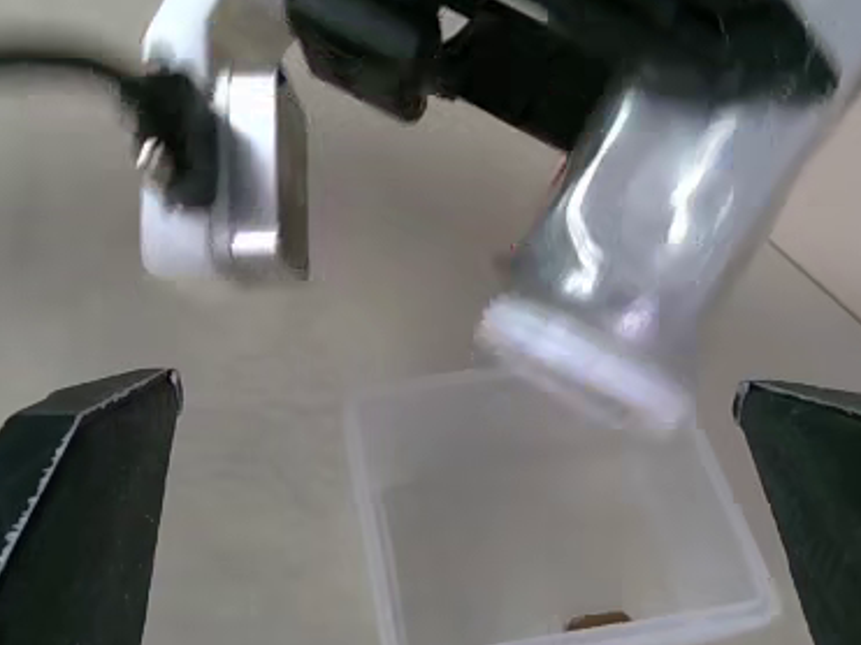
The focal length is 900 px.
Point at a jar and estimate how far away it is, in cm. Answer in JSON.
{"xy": [706, 158], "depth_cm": 16.7}
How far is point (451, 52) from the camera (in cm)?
19.1
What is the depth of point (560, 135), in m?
0.200
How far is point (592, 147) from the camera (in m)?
0.174
